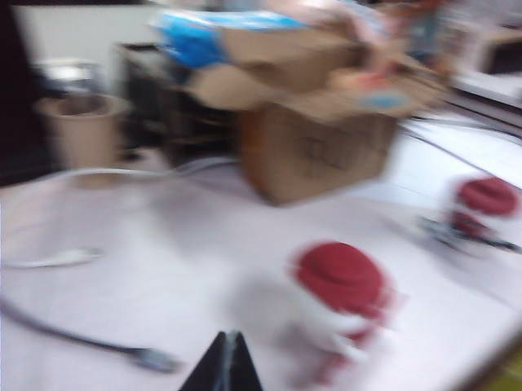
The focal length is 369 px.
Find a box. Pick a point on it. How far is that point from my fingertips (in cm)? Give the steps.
Where the fingertips would meet: at (231, 344), depth ≈ 9.5 cm
Box: at (326, 156), depth ≈ 41.8 cm
Ahead = object depth − fingertip depth = 41.8 − 9.5 = 32.3 cm
Right of the fingertips ≈ 7.6 cm
Down from the fingertips ≈ -8.4 cm
Total distance = √(ahead² + right² + down²) = √(32.3² + 7.6² + (-8.4)²) = 34.2 cm
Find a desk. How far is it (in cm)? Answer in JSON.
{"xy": [164, 270], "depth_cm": 32.9}
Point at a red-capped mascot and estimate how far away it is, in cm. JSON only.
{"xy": [338, 285], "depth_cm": 23.3}
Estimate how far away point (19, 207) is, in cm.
39.4
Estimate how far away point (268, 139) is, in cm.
37.6
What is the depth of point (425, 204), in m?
0.45
